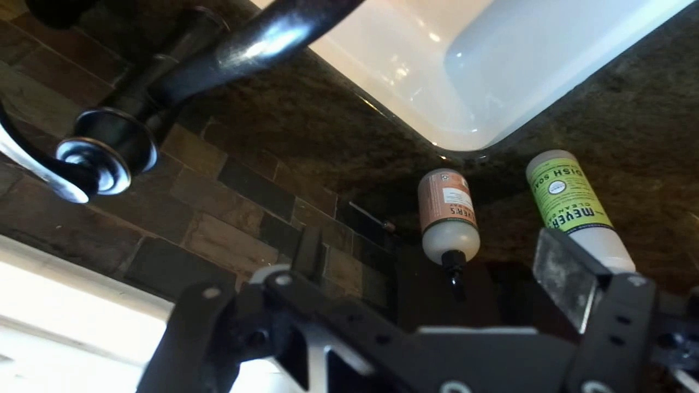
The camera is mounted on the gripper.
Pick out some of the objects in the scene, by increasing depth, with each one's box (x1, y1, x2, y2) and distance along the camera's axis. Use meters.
- dark metal faucet: [0, 0, 363, 203]; 0.262 m
- white sink: [311, 0, 693, 151]; 0.580 m

